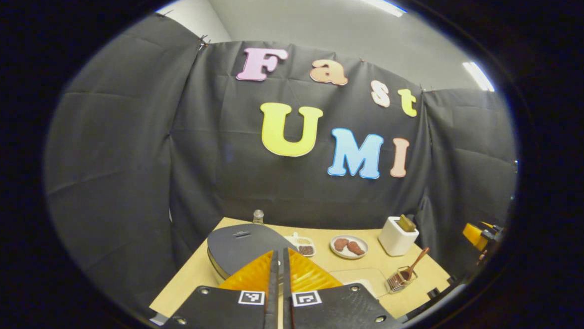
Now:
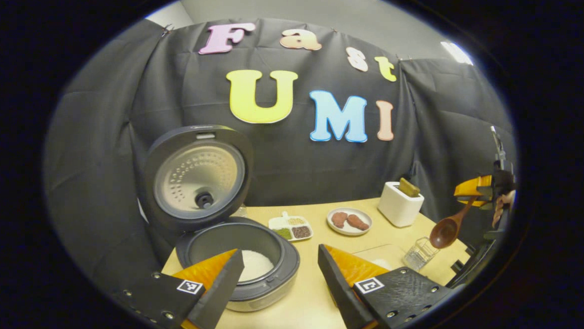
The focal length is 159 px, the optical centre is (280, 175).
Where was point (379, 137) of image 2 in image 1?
[392, 174]
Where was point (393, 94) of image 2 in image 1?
[412, 130]
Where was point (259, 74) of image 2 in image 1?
[289, 108]
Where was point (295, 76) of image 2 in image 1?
[320, 113]
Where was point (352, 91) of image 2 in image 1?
[371, 128]
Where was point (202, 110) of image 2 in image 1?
[238, 137]
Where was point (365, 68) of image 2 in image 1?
[386, 103]
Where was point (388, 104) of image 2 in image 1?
[405, 141]
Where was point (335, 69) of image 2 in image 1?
[358, 105]
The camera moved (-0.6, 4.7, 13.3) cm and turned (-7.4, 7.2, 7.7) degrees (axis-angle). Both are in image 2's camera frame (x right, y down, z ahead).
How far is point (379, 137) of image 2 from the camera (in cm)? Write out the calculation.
In image 1: (392, 174)
Lens distortion: too large to triangulate
Depth ≈ 87.0 cm
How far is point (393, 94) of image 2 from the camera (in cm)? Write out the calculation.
In image 1: (412, 130)
Lens distortion: too large to triangulate
Depth ≈ 79.7 cm
